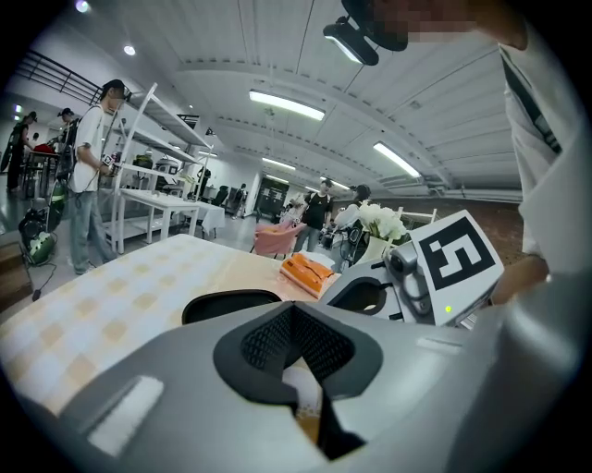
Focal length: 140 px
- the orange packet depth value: 0.38 meters
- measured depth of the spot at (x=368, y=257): 0.41 meters
